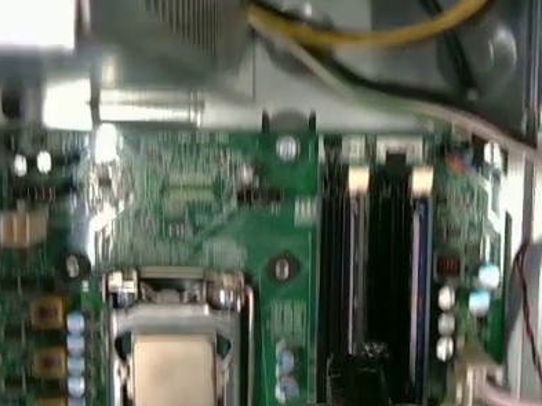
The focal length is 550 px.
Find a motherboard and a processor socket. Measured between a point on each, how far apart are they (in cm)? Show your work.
Motherboard: pixel (99, 292), depth ≈ 19.4 cm
Processor socket: pixel (174, 379), depth ≈ 19.3 cm
Offset across the image ≈ 4.1 cm
Depth offset = 19.4 - 19.3 = 0.1 cm
Distance = √(offset across the image² + depth offset²) = √(4.1² + 0.1²) = 4.1 cm
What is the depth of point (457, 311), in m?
0.19
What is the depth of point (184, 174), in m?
0.20
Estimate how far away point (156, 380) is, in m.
0.19
